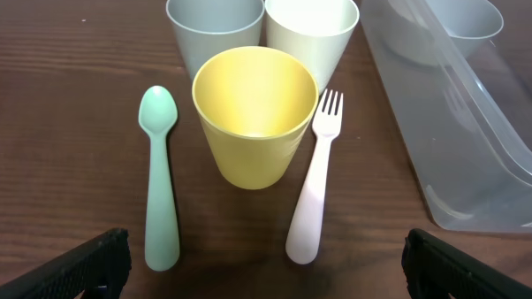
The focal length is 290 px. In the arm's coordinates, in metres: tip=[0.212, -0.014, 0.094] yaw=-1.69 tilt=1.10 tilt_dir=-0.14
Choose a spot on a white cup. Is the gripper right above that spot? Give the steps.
White cup: pixel (312, 18)
Where the gripper would land: (250, 297)
Error right in the image ≈ 0.046 m
Error up in the image ≈ 0.217 m
Image right, in the arm's axes = (cos(yaw), sin(yaw)) = (cos(-1.69), sin(-1.69)) = (-0.119, -0.993)
Image up, in the arm's axes = (-sin(yaw), cos(yaw)) = (0.993, -0.119)
Move = error right × image right + error up × image up = 0.046 × (-0.119, -0.993) + 0.217 × (0.993, -0.119) = (0.210, -0.072) m
New position = tip + move = (0.212, -0.014) + (0.210, -0.072) = (0.422, -0.086) m
Distance to move = √(0.210² + (-0.072)²) = 0.222 m
Lined up (within 0.02 m)? 0.222 ≥ 0.02, so no
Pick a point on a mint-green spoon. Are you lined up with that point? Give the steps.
Mint-green spoon: pixel (157, 110)
Where the gripper would land: (250, 297)
Error right in the image ≈ -0.086 m
Error up in the image ≈ 0.142 m
Image right, in the arm's axes = (cos(yaw), sin(yaw)) = (cos(-1.69), sin(-1.69)) = (-0.119, -0.993)
Image up, in the arm's axes = (-sin(yaw), cos(yaw)) = (0.993, -0.119)
Move = error right × image right + error up × image up = -0.086 × (-0.119, -0.993) + 0.142 × (0.993, -0.119) = (0.151, 0.068) m
New position = tip + move = (0.212, -0.014) + (0.151, 0.068) = (0.363, 0.054) m
Distance to move = √(0.151² + 0.068²) = 0.166 m
Lined up (within 0.02 m)? 0.166 ≥ 0.02, so no
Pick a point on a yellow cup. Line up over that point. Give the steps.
Yellow cup: pixel (255, 86)
Where the gripper would land: (250, 297)
Error right in the image ≈ -0.003 m
Error up in the image ≈ 0.128 m
Image right, in the arm's axes = (cos(yaw), sin(yaw)) = (cos(-1.69), sin(-1.69)) = (-0.119, -0.993)
Image up, in the arm's axes = (-sin(yaw), cos(yaw)) = (0.993, -0.119)
Move = error right × image right + error up × image up = -0.003 × (-0.119, -0.993) + 0.128 × (0.993, -0.119) = (0.127, -0.012) m
New position = tip + move = (0.212, -0.014) + (0.127, -0.012) = (0.339, -0.026) m
Distance to move = √(0.127² + (-0.012)²) = 0.128 m
Lined up before the move (within 0.02 m)? 0.128 ≥ 0.02, so no
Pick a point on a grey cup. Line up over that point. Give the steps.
Grey cup: pixel (214, 10)
Where the gripper would land: (250, 297)
Error right in the image ≈ -0.042 m
Error up in the image ≈ 0.214 m
Image right, in the arm's axes = (cos(yaw), sin(yaw)) = (cos(-1.69), sin(-1.69)) = (-0.119, -0.993)
Image up, in the arm's axes = (-sin(yaw), cos(yaw)) = (0.993, -0.119)
Move = error right × image right + error up × image up = -0.042 × (-0.119, -0.993) + 0.214 × (0.993, -0.119) = (0.217, 0.016) m
New position = tip + move = (0.212, -0.014) + (0.217, 0.016) = (0.429, 0.002) m
Distance to move = √(0.217² + 0.016²) = 0.218 m
Lined up before the move (within 0.02 m)? 0.218 ≥ 0.02, so no
